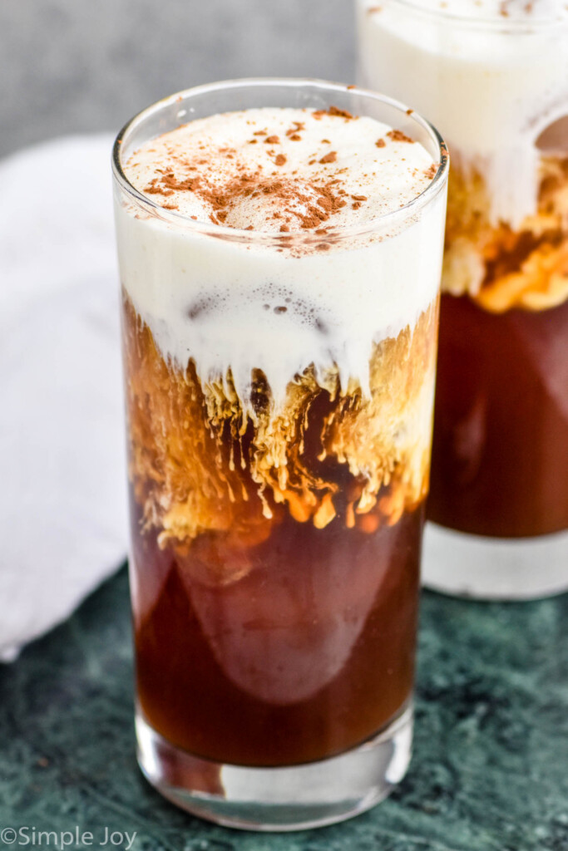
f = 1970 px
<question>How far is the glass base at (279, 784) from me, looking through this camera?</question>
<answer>It's 44.3cm away.</answer>
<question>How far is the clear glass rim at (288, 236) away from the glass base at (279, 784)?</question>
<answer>My estimate is 13.2cm.</answer>
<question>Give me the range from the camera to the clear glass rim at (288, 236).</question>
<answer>It's roughly 38.2cm from the lens.</answer>
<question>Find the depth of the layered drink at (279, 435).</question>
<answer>Maybe 40.3cm.</answer>
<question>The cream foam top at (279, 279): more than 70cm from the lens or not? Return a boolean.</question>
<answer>False</answer>
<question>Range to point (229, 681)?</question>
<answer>Its depth is about 43.3cm.</answer>
